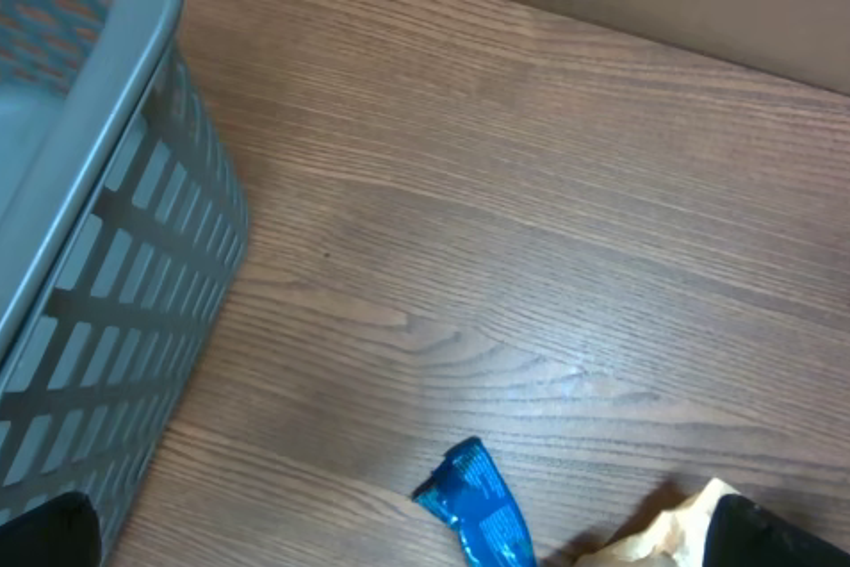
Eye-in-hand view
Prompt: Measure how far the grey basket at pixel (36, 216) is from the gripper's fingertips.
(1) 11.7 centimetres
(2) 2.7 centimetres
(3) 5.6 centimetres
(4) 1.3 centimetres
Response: (1)

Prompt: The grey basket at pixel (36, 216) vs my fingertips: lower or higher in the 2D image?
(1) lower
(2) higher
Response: (2)

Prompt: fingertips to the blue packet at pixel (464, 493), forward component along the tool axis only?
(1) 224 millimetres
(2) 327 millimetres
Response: (1)

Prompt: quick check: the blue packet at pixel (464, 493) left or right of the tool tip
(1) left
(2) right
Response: (2)

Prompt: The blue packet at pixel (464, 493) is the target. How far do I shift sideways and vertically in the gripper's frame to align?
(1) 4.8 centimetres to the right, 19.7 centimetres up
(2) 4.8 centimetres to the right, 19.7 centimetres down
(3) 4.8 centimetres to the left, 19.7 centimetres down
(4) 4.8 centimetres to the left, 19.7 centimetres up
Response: (2)

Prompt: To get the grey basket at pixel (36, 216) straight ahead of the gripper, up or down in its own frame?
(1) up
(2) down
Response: (1)

